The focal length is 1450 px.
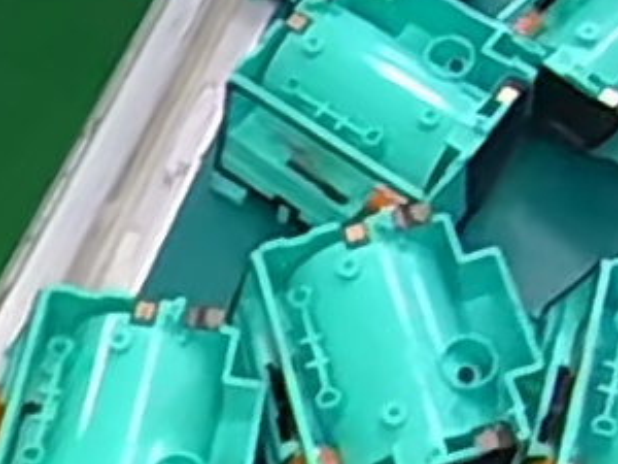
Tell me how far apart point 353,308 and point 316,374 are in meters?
0.02

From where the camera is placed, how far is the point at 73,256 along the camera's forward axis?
0.44 m

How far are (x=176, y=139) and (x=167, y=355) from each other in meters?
0.10

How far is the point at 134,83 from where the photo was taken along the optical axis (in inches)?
18.79

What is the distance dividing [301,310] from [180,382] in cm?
3.7

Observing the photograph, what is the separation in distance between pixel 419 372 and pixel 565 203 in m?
0.10

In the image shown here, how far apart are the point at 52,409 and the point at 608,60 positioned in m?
0.19

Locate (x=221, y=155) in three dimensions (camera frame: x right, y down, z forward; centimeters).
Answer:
(-2.7, -2.3, 44.2)

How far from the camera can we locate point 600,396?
36.8cm

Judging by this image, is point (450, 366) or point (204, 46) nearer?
point (450, 366)

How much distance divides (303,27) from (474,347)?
4.51 inches

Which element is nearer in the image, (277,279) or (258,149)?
(277,279)

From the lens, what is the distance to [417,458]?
35.5 centimetres

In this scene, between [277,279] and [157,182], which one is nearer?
[277,279]

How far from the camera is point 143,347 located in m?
0.38

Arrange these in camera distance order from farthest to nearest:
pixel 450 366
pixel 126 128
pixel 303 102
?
pixel 126 128 → pixel 303 102 → pixel 450 366

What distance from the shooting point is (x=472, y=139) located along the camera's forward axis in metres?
0.41

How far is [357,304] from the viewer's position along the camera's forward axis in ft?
1.25

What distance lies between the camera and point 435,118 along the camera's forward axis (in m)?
0.41

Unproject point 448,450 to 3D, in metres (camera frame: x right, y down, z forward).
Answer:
(0.034, 0.053, 0.355)

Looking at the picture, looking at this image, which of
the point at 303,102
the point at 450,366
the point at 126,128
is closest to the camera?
the point at 450,366

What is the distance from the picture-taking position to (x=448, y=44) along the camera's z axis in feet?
1.40

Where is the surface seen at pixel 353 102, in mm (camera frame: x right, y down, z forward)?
(13, -38, 417)
